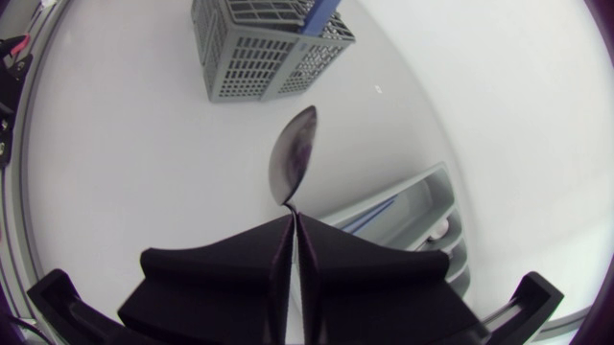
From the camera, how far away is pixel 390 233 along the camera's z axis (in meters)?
0.301

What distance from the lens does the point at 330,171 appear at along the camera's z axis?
0.288 m

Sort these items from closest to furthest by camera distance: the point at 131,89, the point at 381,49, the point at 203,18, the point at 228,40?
1. the point at 228,40
2. the point at 131,89
3. the point at 203,18
4. the point at 381,49

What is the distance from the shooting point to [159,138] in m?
0.197

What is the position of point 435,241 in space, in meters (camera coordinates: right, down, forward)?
(0.260, 0.153, 0.335)

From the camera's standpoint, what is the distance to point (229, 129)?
240 mm

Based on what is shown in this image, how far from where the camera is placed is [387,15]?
1.922 feet

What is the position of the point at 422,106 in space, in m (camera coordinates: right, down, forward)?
(0.350, -0.154, 0.530)

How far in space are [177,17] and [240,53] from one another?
0.209 meters

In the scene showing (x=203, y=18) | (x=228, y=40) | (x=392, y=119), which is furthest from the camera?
(x=392, y=119)

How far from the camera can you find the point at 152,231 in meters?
0.165

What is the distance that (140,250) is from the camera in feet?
0.501

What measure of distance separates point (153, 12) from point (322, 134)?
1.148 ft

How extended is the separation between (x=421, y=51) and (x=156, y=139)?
0.718 meters

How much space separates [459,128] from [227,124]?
631mm

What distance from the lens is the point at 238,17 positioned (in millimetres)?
149

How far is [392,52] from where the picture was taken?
1.887 feet

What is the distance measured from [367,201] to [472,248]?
532mm

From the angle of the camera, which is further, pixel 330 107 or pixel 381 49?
pixel 381 49

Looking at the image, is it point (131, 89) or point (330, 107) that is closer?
point (131, 89)

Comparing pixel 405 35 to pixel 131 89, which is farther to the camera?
pixel 405 35

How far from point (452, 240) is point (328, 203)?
10.64 inches

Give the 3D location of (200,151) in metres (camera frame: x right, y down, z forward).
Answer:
(-0.103, -0.010, 0.216)
